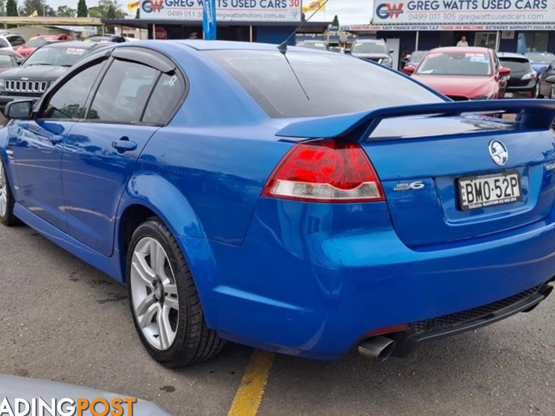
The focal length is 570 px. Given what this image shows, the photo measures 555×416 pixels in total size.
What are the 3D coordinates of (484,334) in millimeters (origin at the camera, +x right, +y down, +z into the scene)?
(1161, 712, 3201)

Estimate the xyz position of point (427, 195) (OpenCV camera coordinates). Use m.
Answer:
(0.59, -0.05, 2.22)

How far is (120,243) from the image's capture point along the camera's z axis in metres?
3.11

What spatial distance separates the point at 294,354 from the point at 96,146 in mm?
1689

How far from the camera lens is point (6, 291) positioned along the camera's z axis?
3709 mm

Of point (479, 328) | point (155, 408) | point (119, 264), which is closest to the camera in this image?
point (155, 408)

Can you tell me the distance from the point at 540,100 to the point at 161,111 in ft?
6.01

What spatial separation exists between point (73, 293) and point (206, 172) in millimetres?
1758

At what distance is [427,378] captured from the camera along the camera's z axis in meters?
2.75

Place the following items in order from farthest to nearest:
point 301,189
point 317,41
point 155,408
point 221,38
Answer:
point 221,38 > point 317,41 > point 301,189 > point 155,408

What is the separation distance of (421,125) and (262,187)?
0.79 m

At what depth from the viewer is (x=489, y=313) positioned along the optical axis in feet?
8.14

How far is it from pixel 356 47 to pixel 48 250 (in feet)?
66.0

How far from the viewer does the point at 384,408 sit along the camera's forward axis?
8.27 ft

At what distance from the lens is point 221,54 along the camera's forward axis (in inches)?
119

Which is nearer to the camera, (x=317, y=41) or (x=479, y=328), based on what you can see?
(x=479, y=328)

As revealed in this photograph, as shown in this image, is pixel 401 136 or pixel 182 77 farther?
pixel 182 77

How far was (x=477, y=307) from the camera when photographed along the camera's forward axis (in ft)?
7.83

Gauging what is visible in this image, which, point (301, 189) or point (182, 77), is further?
point (182, 77)

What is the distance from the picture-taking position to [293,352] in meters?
2.29

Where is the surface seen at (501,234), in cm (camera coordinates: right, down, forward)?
(96, 11, 244)

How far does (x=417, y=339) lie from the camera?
2259 millimetres

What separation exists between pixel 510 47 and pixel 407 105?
38082 mm
